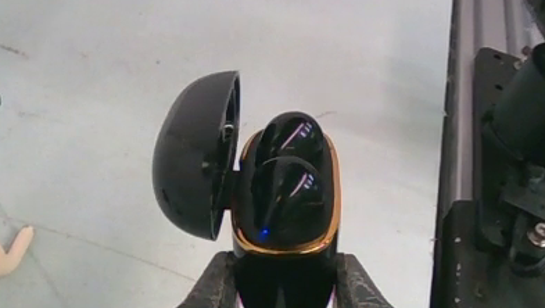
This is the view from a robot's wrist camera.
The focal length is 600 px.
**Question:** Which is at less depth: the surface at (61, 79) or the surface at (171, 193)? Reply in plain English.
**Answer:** Of the surface at (61, 79) and the surface at (171, 193), the lower depth value goes to the surface at (171, 193).

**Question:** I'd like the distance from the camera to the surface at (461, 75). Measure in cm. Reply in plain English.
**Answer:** The camera sees the surface at (461, 75) at a depth of 44.5 centimetres.

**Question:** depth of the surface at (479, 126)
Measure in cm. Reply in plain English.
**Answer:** The surface at (479, 126) appears at a camera distance of 39.1 centimetres.

